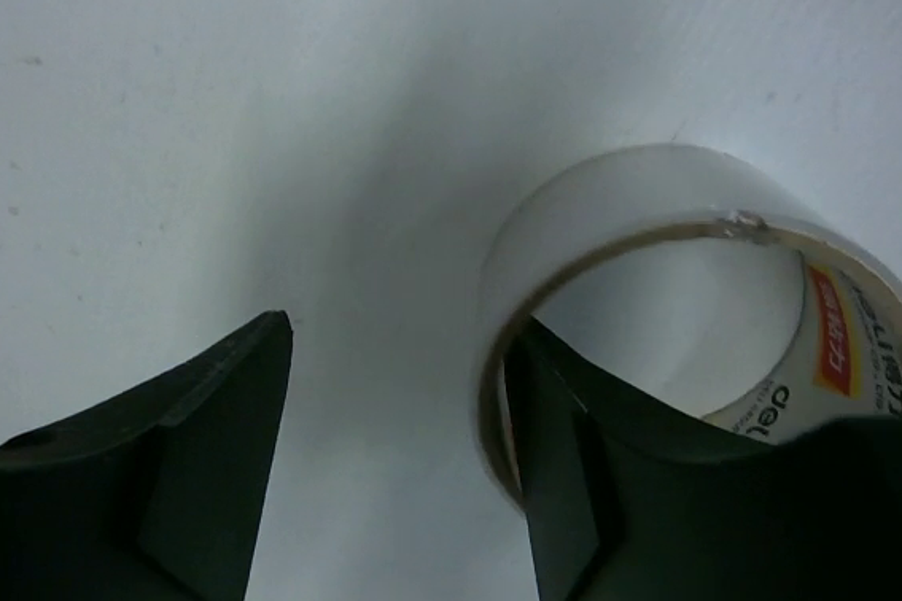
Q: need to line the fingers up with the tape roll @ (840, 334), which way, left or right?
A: right
